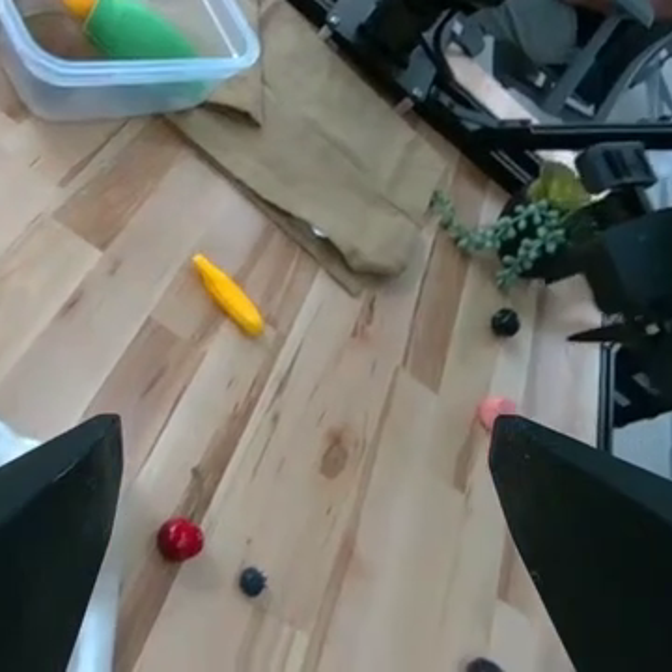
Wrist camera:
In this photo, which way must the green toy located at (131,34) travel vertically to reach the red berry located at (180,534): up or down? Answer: down
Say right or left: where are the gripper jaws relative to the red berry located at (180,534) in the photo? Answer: right
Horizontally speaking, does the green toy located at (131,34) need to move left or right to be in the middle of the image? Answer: right
